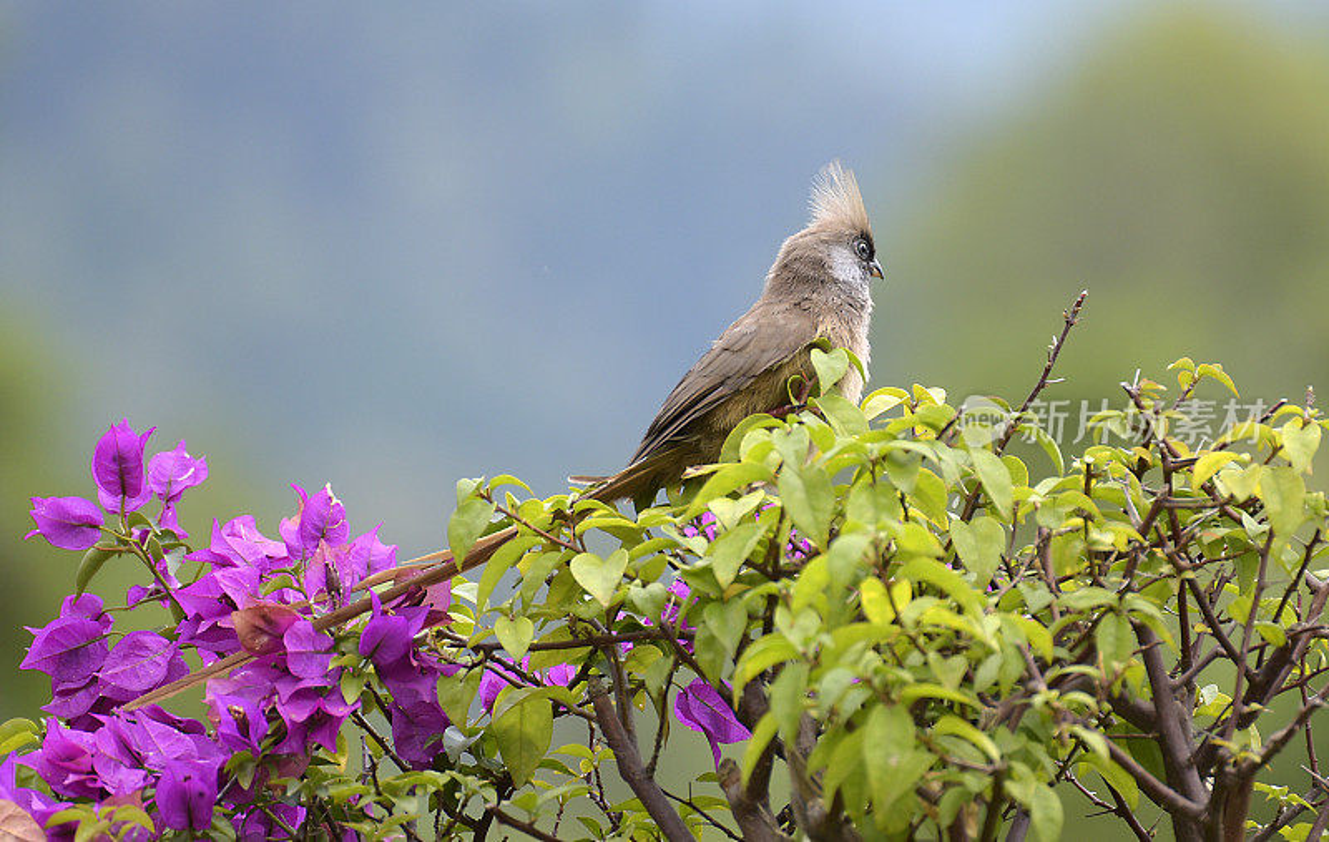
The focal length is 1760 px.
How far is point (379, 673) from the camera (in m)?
0.915
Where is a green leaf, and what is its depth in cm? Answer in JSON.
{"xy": [891, 756], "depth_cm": 72.9}
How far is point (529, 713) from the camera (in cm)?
90.5
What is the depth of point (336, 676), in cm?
90.5
